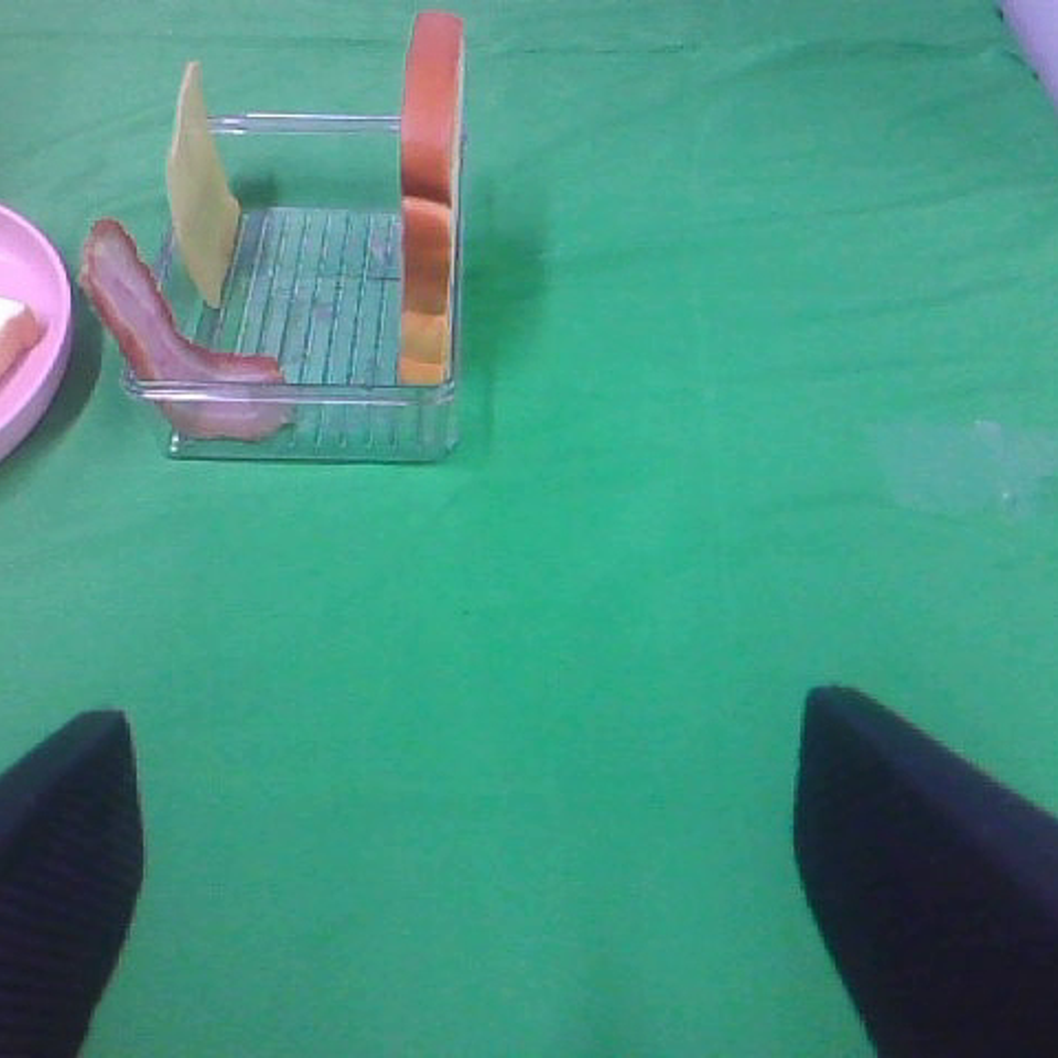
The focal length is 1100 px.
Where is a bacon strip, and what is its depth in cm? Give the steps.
Pixel: (124, 292)
Edges: (82, 268), (269, 432)
Size in the image = √((269 − 82)² + (432 − 268)²) = 249 px
Physical size ≈ 10.0 cm
Distance = focal length × physical size ÷ size in the image = 1100 × 10.0 ÷ 249 = 44.2 cm
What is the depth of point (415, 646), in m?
0.413
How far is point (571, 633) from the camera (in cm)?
41.6
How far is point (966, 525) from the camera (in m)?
0.449
